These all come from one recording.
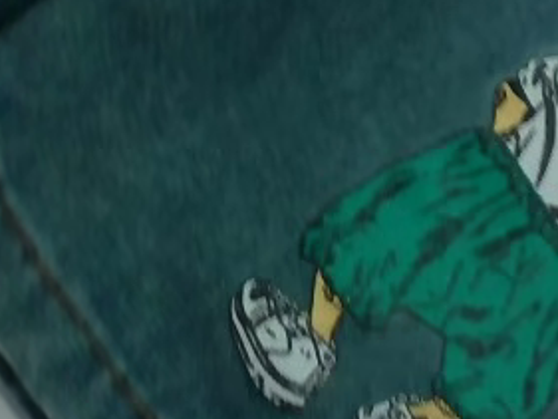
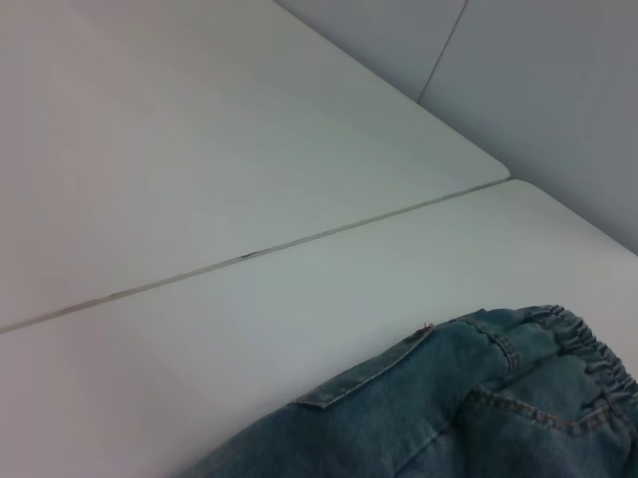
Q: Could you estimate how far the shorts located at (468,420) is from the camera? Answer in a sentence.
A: Looking through the camera, the shorts located at (468,420) is about 35.0 centimetres away.
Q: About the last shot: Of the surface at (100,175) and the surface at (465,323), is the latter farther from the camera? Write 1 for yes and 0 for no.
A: 0
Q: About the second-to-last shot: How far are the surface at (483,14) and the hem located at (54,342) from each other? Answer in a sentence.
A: The distance separating the surface at (483,14) and the hem located at (54,342) is roughly 13.7 centimetres.
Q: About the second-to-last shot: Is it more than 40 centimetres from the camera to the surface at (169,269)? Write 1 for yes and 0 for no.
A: 0
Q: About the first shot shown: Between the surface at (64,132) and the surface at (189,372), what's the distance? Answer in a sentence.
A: The surface at (189,372) lies at a distance from the surface at (64,132) of about 5.1 centimetres.
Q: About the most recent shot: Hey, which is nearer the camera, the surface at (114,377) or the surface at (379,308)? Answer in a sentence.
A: Of the surface at (114,377) and the surface at (379,308), the one in front from the camera's view is the surface at (114,377).
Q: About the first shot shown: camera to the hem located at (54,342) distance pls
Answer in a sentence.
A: The hem located at (54,342) has a depth from the camera of 21.4 centimetres.
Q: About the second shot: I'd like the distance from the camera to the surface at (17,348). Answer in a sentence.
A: From where the picture was taken, the surface at (17,348) is about 33.3 centimetres away.
